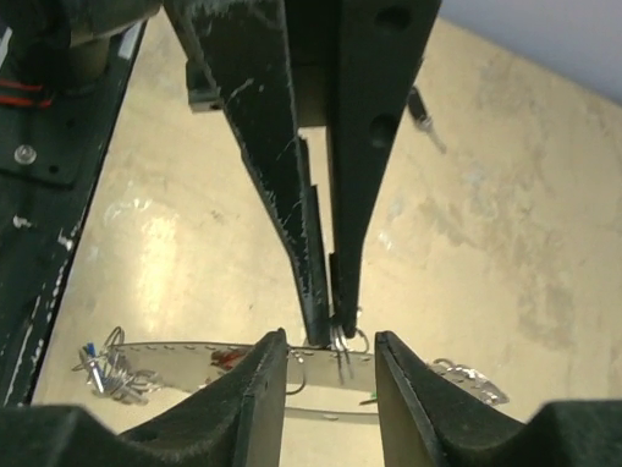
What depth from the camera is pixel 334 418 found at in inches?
16.16

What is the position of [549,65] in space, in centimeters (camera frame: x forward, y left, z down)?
(74.2, -34.3, -24.2)

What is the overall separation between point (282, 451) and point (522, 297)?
29.8 centimetres

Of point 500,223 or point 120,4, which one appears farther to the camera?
point 500,223

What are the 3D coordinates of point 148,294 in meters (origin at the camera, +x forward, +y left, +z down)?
(0.390, 0.117, 0.044)

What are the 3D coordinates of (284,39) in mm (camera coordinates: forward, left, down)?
(114, 6, -42)

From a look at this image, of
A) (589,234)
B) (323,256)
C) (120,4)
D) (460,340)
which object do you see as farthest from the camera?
(589,234)

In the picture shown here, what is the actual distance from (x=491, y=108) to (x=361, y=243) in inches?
21.18

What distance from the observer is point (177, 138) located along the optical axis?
0.445 m

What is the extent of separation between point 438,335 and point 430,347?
15 mm

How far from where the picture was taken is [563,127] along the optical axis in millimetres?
680

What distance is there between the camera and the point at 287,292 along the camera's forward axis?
1.424 feet

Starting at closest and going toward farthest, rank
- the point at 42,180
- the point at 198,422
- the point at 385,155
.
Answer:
1. the point at 198,422
2. the point at 385,155
3. the point at 42,180

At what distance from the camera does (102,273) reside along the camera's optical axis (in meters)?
0.383

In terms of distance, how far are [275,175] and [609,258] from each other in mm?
605

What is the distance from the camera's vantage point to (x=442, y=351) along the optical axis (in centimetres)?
47.4

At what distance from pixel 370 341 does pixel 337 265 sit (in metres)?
0.298

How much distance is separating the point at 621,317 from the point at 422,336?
11.27 inches

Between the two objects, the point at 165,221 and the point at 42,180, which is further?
the point at 165,221

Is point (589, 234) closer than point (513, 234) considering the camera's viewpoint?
No

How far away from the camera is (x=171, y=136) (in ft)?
1.456

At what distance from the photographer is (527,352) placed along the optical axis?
1.687 ft

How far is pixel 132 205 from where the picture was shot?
16.09 inches
